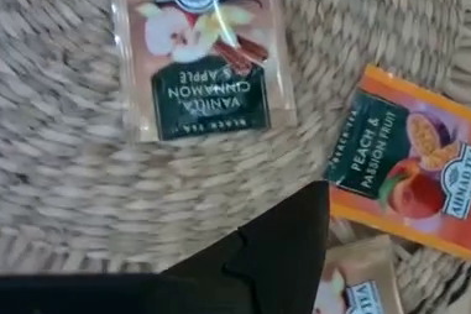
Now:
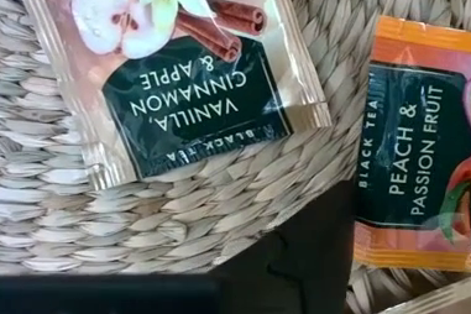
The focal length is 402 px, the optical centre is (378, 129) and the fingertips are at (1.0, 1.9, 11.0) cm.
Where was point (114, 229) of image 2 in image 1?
[129, 173]
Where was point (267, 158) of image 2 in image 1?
[249, 141]
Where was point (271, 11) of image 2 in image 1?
[273, 51]
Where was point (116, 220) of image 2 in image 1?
[132, 167]
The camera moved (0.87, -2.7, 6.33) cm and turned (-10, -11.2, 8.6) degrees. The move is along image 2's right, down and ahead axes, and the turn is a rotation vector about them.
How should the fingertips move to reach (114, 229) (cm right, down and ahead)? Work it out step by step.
Match in image 1: (129, 173)
Lens distortion: small
Corrected for the turn = (129, 173) rotated by (10, 11.2, -8.6) degrees = (232, 129)
Disparity in x = 232 - 114 = 118 px
Pixels from centre = 232 - 378 = -146 px
Depth = (focal length × move right - pixels from centre × move ahead) / disparity = (402 × 0.87 - (-146) × 6.33) / 118 = (349.74 - (-924.18)) / 118 = 1273.92 / 118 = 10.8 cm
Right of the camera = (x - centre x) × depth / focal length = (114 - 378) × 10.8 / 402 = -7.1 cm
Down from the camera = (y - centre y) × depth / focal length = (229 - 129) × 10.8 / 402 = 2.7 cm
From the fingertips = (right, down, depth) - fingertips = (-7.1, 2.7, 10.8) - (1.0, 1.9, 11.0) = (-8.1, 0.8, -0.2) cm
Would closing now pinch that exact spot? no
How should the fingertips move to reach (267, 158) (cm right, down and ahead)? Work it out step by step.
Match in image 1: (249, 141)
Lens distortion: small
Corrected for the turn = (249, 141) rotated by (10, 11.2, -8.6) degrees = (329, 84)
Disparity in y = 84 - 158 = -74 px
Pixels from centre = 84 - 129 = -45 px
Depth = (focal length × move down - pixels from centre × move ahead) / disparity = (402 × (-2.7) - (-45) × 6.33) / (-74) = (-1085.4 - (-284.85)) / (-74) = -800.55 / (-74) = 10.8 cm
Right of the camera = (x - centre x) × depth / focal length = (267 - 378) × 10.8 / 402 = -3.0 cm
Down from the camera = (y - centre y) × depth / focal length = (158 - 129) × 10.8 / 402 = 0.8 cm
From the fingertips = (right, down, depth) - fingertips = (-3.0, 0.8, 10.8) - (1.0, 1.9, 11.0) = (-4.0, -1.1, -0.2) cm
Would closing now pinch that exact spot? maybe
